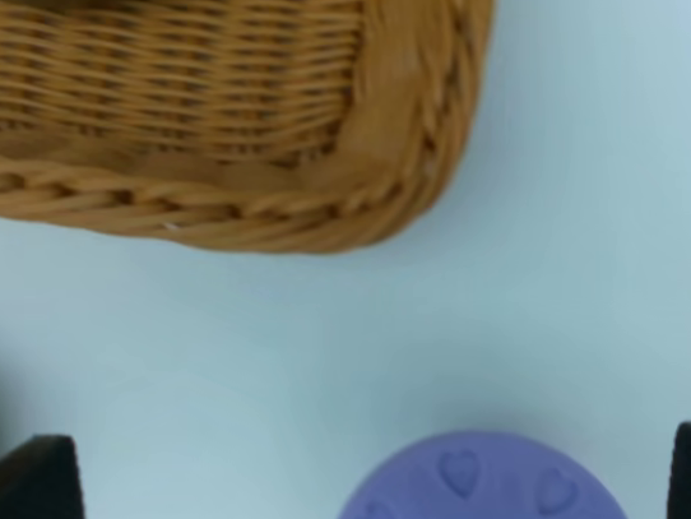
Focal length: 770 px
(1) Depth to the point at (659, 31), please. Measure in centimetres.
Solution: 27.4 cm
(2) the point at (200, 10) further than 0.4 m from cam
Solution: No
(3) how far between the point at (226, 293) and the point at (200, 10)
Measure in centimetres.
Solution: 9.0 cm
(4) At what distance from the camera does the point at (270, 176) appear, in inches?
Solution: 8.5 in
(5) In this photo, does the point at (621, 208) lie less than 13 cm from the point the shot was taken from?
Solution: No
